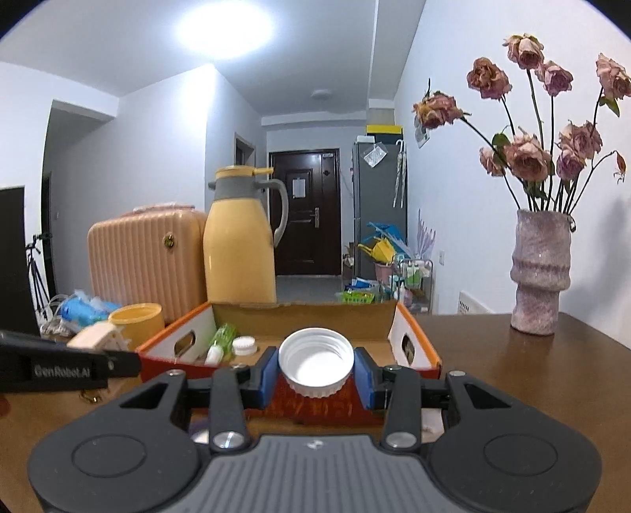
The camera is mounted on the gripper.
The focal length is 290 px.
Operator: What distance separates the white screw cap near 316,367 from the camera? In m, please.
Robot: approx. 0.140 meters
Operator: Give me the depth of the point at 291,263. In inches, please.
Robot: approx. 191.1 inches
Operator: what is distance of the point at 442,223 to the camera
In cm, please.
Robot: approx. 175.5 centimeters
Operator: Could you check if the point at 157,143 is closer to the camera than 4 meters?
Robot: yes
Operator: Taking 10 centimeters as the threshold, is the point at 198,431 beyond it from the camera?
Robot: yes
